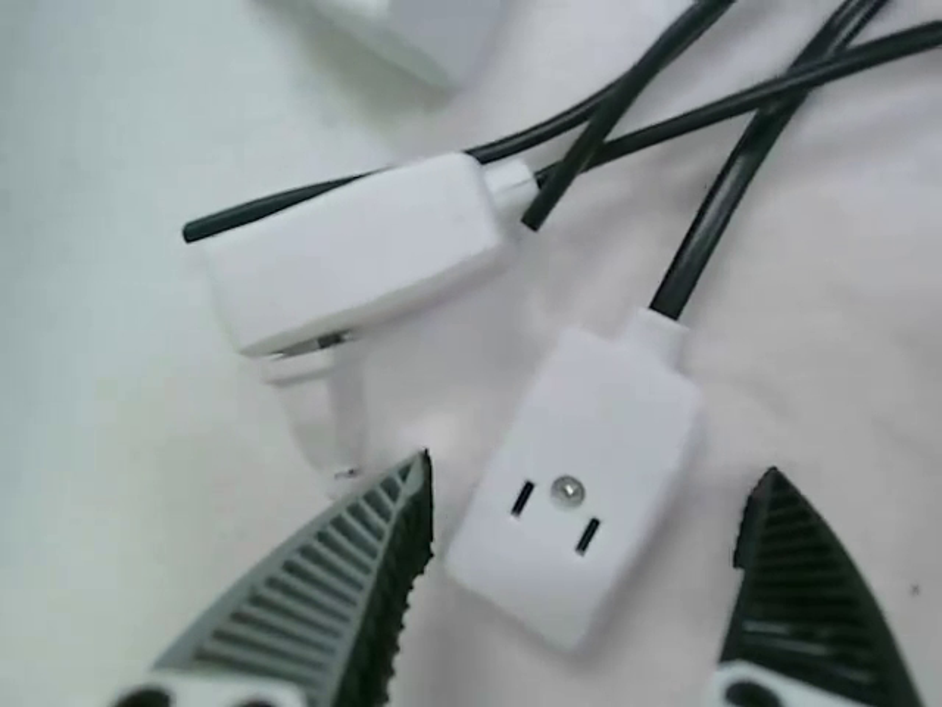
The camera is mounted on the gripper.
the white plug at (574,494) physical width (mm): 27
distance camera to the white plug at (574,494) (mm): 107
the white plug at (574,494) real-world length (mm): 55
